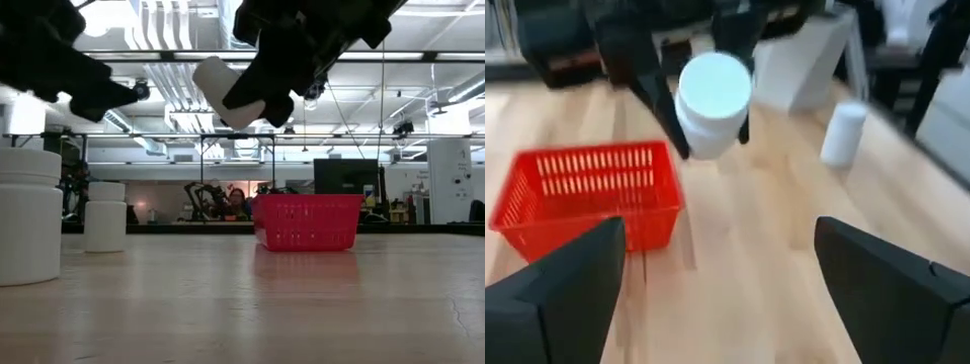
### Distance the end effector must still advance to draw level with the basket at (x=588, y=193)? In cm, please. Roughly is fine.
25 centimetres

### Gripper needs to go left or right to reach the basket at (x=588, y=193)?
Left

